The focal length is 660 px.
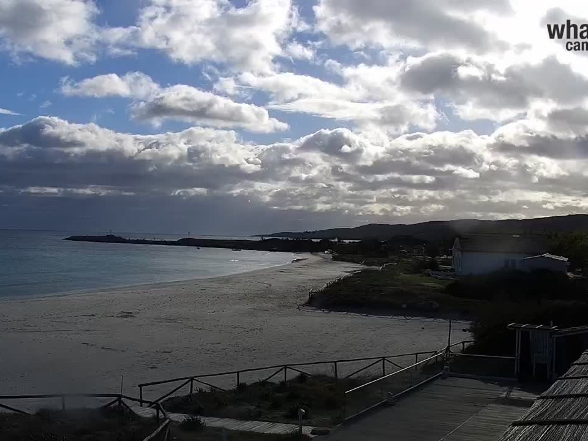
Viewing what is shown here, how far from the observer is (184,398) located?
58.3 ft

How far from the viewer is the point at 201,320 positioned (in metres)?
35.4

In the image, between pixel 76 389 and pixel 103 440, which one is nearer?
pixel 103 440

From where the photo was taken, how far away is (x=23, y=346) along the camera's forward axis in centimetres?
2671

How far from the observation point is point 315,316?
3826 centimetres

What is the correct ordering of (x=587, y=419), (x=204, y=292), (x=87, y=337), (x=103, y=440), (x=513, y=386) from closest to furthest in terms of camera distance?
(x=587, y=419) < (x=103, y=440) < (x=513, y=386) < (x=87, y=337) < (x=204, y=292)

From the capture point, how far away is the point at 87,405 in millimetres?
16685

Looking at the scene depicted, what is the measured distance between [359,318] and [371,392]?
2319 cm

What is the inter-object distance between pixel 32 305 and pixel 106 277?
26485mm

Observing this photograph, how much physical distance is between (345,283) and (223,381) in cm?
3310

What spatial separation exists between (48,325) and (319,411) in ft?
69.3

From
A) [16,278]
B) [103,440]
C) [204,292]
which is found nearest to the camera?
[103,440]

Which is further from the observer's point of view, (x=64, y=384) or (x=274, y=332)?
(x=274, y=332)

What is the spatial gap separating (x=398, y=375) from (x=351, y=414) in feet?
7.38

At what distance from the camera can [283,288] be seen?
189 feet

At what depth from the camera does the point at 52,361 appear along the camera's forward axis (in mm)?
23942

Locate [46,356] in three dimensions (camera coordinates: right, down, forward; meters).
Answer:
(-9.47, 5.23, 24.73)

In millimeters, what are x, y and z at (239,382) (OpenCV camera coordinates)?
(-1662, 4905, 19802)

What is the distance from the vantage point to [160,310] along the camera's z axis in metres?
39.7

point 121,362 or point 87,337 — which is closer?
point 121,362

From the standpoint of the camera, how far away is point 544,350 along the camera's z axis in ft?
58.0

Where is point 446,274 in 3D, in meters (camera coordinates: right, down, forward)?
(13.64, 4.80, 59.44)

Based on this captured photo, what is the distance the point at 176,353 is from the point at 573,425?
2165cm
